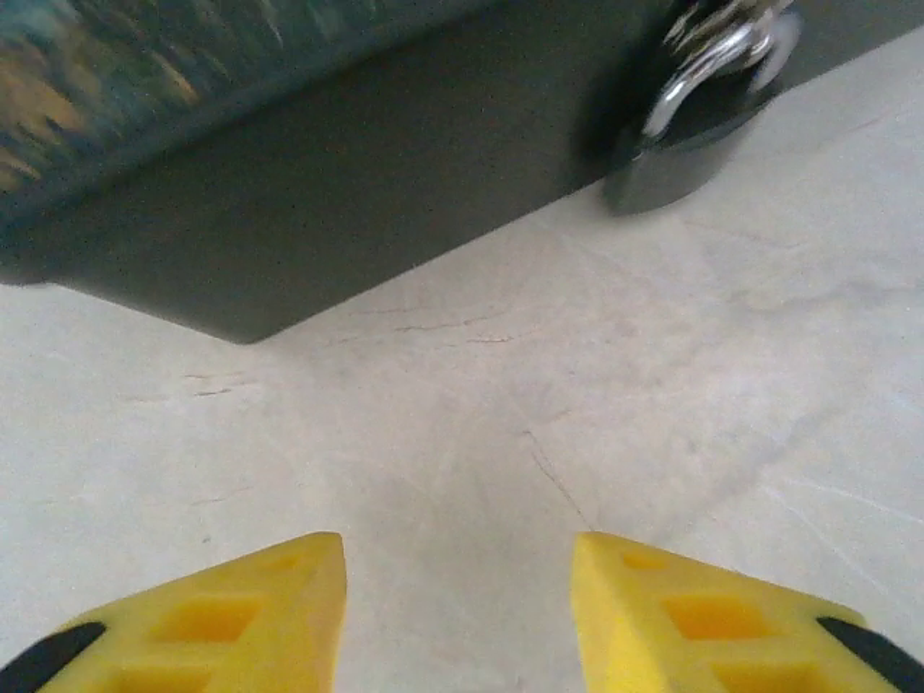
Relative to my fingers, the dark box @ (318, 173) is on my left.
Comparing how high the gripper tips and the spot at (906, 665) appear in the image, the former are higher.
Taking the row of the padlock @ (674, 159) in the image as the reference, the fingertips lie below it.
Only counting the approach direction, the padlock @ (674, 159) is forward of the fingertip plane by 5 centimetres.
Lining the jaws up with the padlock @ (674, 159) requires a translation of 4 centimetres to the right and 6 centimetres up.
